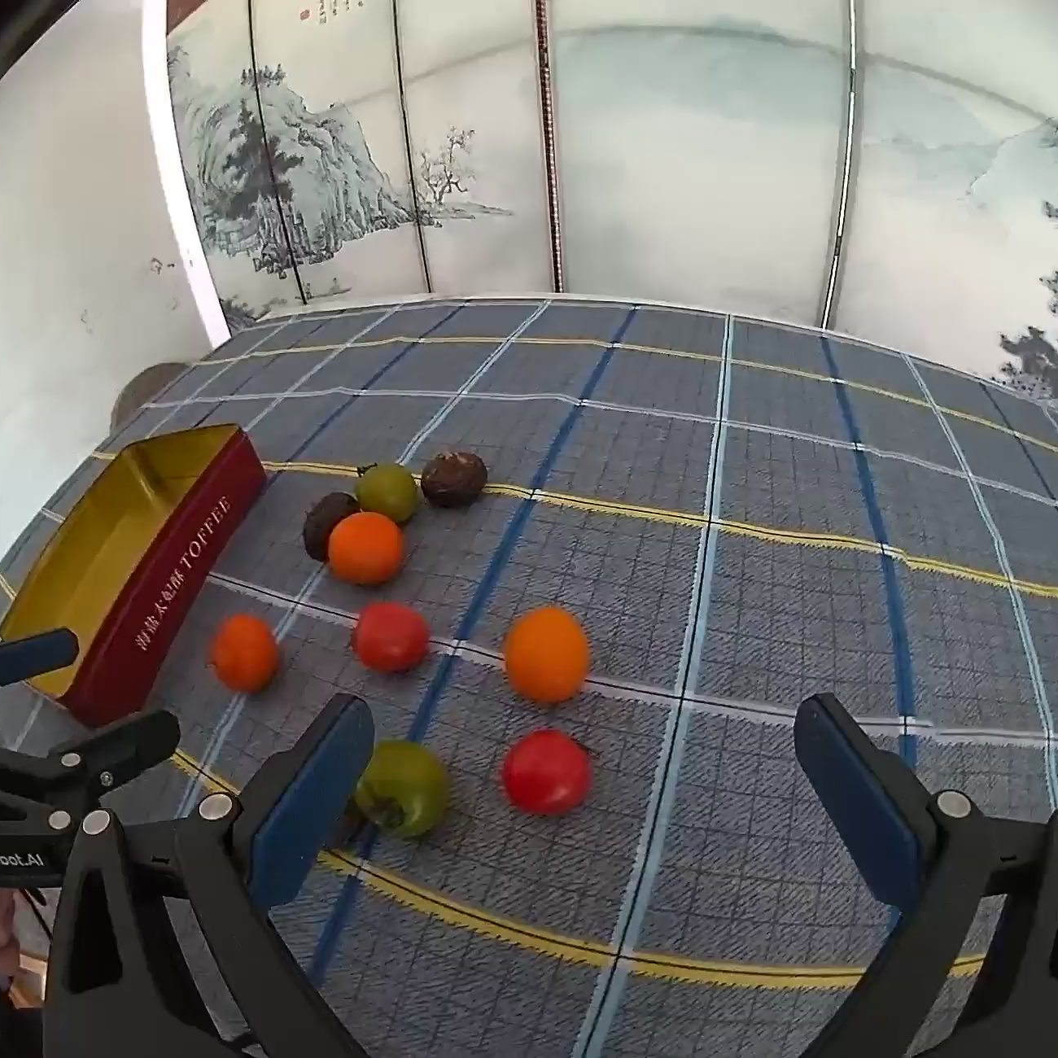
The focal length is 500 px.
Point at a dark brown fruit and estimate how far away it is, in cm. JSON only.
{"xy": [453, 479], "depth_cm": 27.9}
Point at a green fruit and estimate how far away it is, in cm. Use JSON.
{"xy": [404, 788], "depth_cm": 15.0}
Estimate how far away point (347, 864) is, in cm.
15.2
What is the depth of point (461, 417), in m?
0.36
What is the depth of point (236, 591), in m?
0.25
